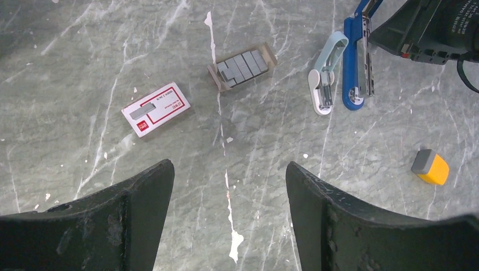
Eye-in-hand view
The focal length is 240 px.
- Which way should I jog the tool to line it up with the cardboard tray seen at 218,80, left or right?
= left
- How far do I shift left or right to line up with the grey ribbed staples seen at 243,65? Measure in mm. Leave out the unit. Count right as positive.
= +11
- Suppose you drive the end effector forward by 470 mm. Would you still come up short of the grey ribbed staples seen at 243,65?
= No
